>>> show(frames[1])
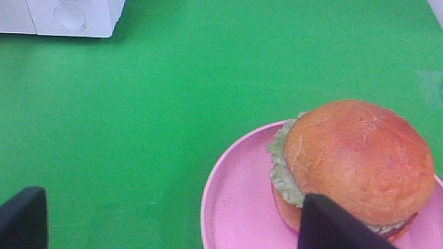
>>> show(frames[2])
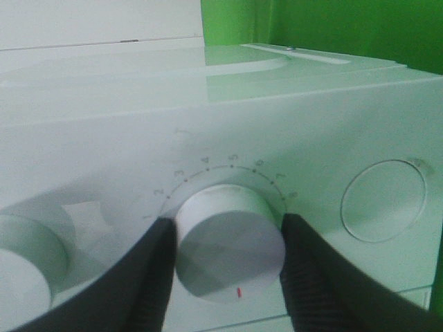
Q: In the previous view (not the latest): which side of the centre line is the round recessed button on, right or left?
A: Left.
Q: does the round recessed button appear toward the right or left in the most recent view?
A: Right.
